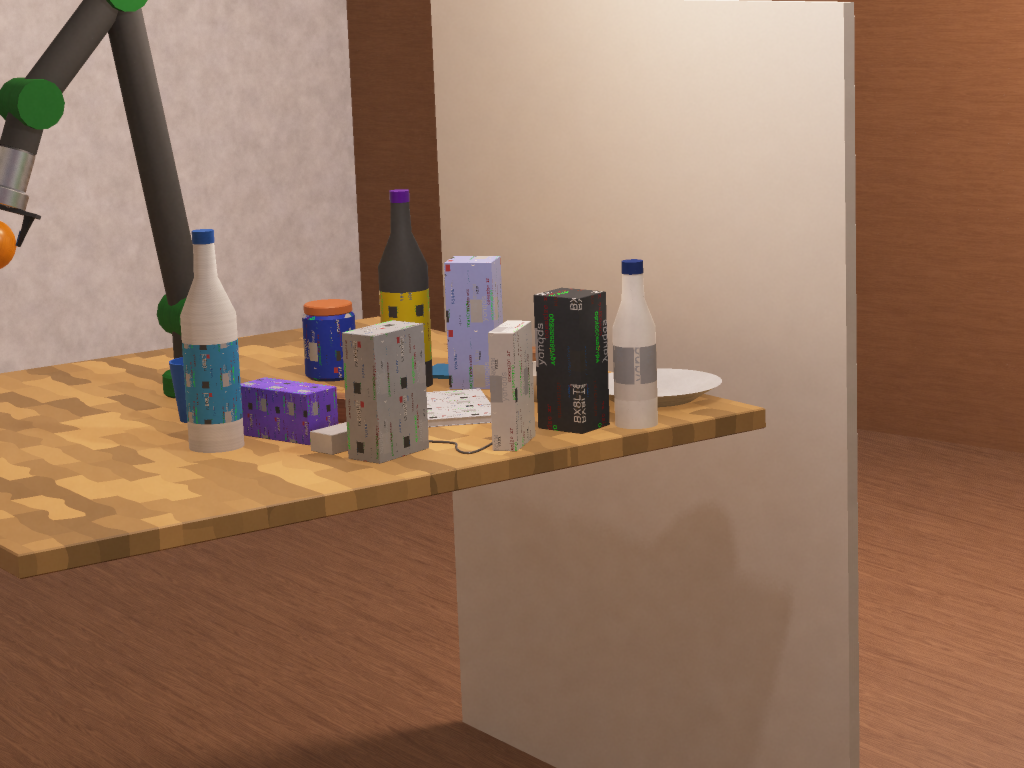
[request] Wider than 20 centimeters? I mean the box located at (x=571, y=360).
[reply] No
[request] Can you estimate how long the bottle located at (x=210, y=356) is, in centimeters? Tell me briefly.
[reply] The span of the bottle located at (x=210, y=356) along its longest direction is 31 centimeters.
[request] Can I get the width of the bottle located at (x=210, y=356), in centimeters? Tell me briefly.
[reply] In reality, the bottle located at (x=210, y=356) is 7 centimeters wide.
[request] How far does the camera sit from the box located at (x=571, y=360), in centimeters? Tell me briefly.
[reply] The distance from the camera to the box located at (x=571, y=360) is 313 centimeters.
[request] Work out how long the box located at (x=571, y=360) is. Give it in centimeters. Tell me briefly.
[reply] The maximum extent of the box located at (x=571, y=360) is roughly 20 centimeters.
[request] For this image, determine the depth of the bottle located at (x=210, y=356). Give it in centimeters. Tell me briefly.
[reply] Seen from the camera, the bottle located at (x=210, y=356) lies at a depth of 309 centimeters.
